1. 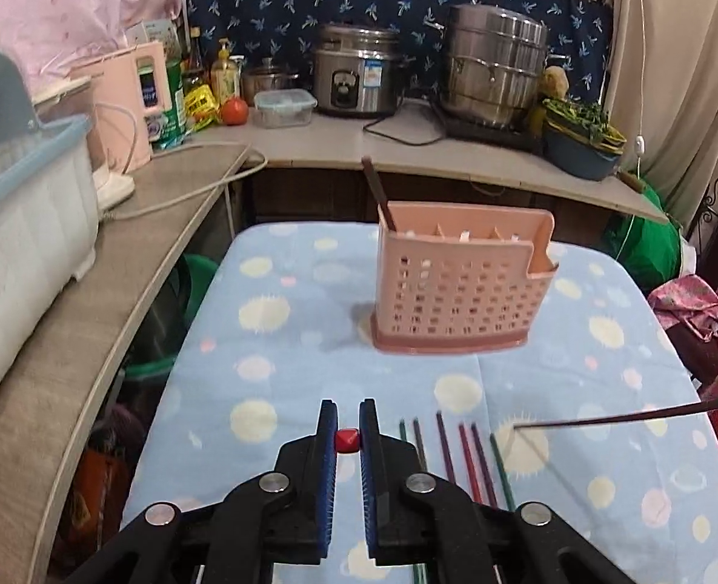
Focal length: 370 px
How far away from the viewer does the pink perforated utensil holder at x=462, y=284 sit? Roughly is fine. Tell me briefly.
34 cm from the camera.
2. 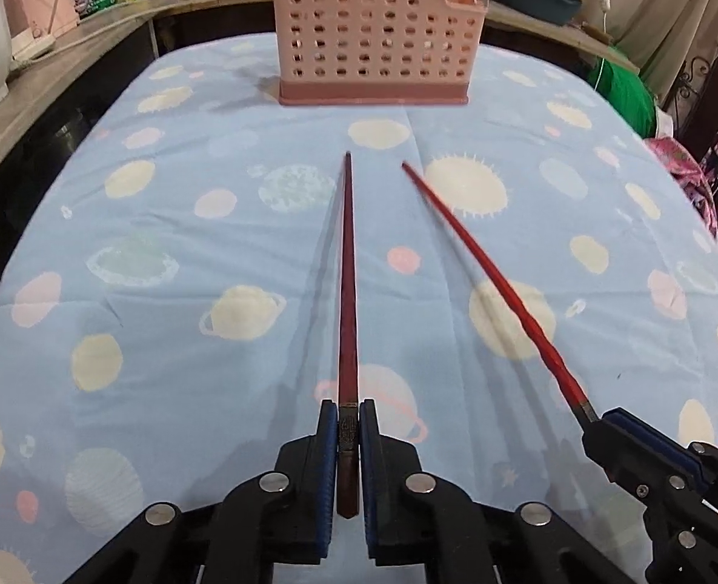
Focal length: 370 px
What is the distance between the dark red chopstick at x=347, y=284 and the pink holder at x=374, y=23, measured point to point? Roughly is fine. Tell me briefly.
approx 23 cm
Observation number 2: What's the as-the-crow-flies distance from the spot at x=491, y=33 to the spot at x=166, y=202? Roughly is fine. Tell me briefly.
85 cm
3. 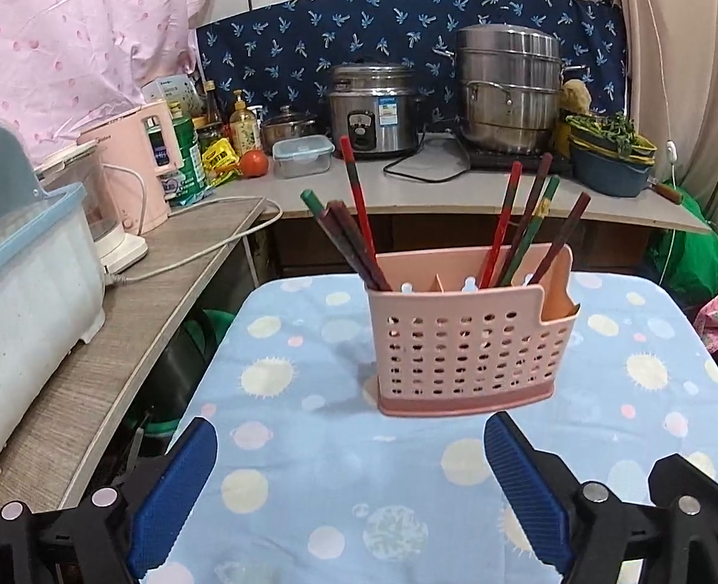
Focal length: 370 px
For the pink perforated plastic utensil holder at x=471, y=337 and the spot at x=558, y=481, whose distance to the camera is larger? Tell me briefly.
I think the pink perforated plastic utensil holder at x=471, y=337.
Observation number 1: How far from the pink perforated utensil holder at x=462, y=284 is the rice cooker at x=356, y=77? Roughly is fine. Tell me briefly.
Approximately 75 cm.
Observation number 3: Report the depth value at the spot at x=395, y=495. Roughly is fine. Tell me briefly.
28 cm.
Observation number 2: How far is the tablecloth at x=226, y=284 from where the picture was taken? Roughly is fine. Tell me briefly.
Roughly 20 cm.
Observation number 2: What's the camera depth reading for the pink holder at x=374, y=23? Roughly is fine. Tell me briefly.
Estimated at 25 cm.
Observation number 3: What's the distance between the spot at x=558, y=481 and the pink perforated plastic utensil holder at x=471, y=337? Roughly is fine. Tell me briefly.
Close to 22 cm.
